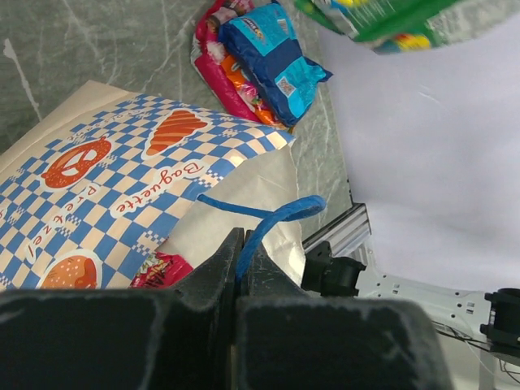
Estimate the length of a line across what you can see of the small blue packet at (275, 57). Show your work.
Actual span: about 17.5 cm
Edge pixels: (244, 16), (310, 104)
Span in the image = sqrt((310 - 244)^2 + (104 - 16)^2) = 110 px
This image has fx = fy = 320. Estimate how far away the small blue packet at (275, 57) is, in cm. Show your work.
Distance from the camera = focal length * actual span / span in the image = 320 * 17.5 / 110 = 50.9 cm
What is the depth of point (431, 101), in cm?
65.8
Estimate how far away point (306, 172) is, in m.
0.704
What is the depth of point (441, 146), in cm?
67.8
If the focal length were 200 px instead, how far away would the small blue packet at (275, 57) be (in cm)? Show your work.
Distance from the camera = focal length * actual span / span in the image = 200 * 17.5 / 110 = 31.8 cm
